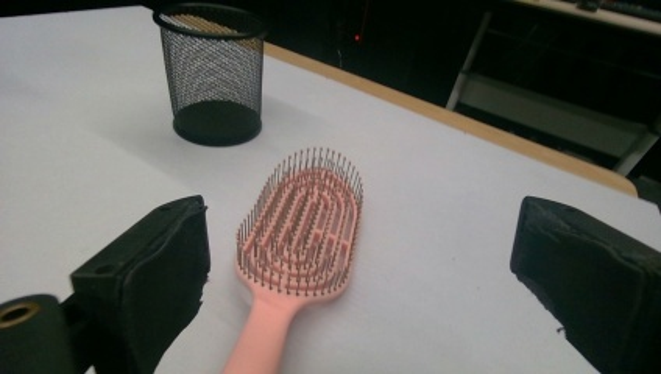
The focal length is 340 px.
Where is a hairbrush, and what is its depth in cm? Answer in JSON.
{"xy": [296, 232], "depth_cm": 22.7}
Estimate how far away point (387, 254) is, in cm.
23.5
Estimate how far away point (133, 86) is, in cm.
37.1
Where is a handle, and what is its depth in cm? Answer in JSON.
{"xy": [261, 345], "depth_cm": 14.8}
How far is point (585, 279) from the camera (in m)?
0.07
